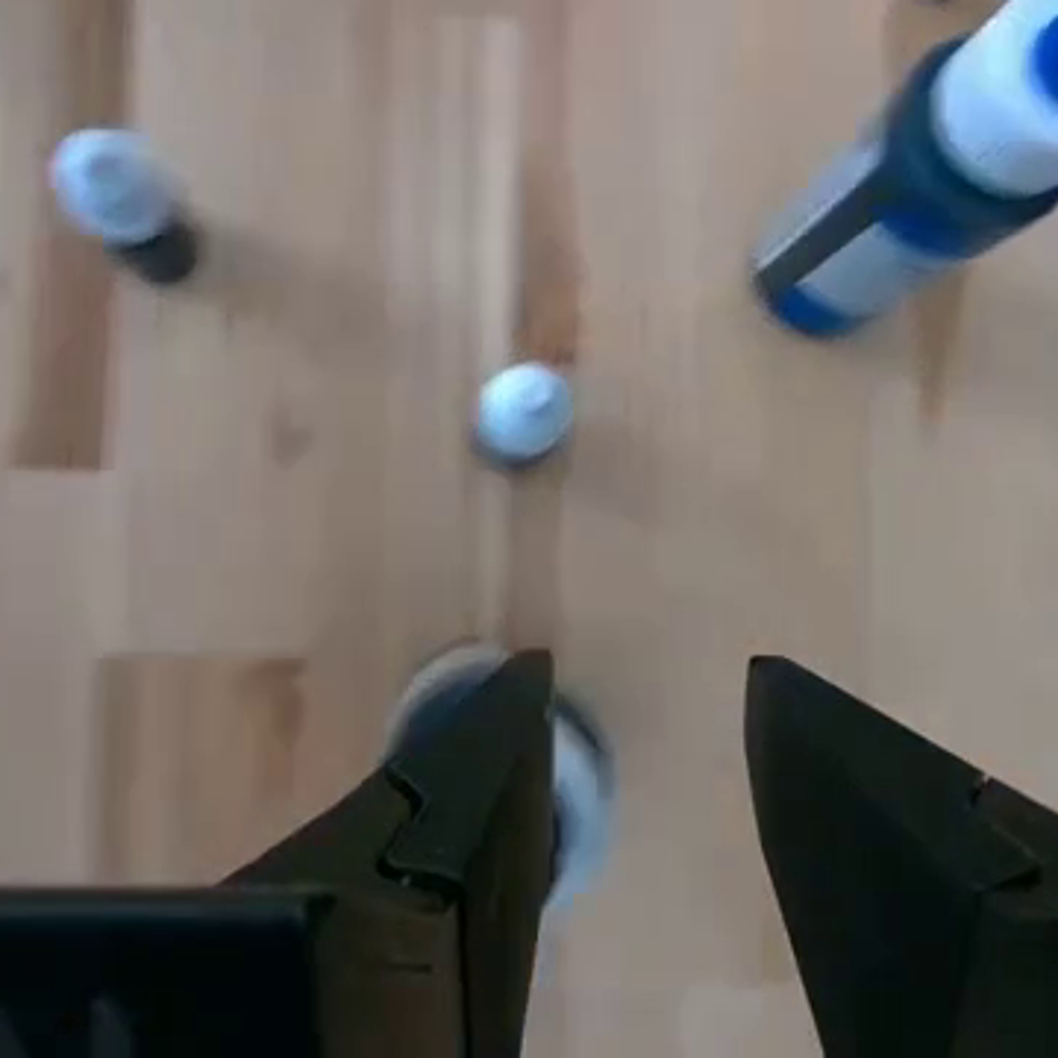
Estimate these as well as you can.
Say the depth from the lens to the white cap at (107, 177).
17.2 cm.
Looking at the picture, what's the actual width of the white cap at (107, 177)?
1.8 cm.
